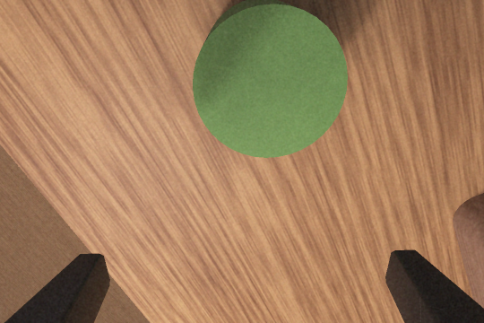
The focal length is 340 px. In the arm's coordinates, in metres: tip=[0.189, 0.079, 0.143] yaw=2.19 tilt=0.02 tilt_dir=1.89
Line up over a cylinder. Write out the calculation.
Cylinder: pixel (269, 79)
Spot straight below the gripper: (241, 122)
Offset right in the picture ≈ 0.011 m
Offset up in the picture ≈ 0.039 m
Picture right, in the arm's axes = (cos(yaw), sin(yaw)) = (cos(2.19), sin(2.19)) = (-0.580, 0.814)
Picture up, in the arm's axes = (-sin(yaw), cos(yaw)) = (-0.814, -0.580)
Move = offset right * picture right + offset up * picture up = 0.011 * (-0.580, 0.814) + 0.039 * (-0.814, -0.580) = (-0.038, -0.014) m
Target = tip + move = (0.189, 0.079) + (-0.038, -0.014) = (0.151, 0.065) m
Distance to move = sqrt((-0.038)^2 + (-0.014)^2) = 0.040 m
Already lined up (within 0.02 m)? 0.040 >= 0.02, so no
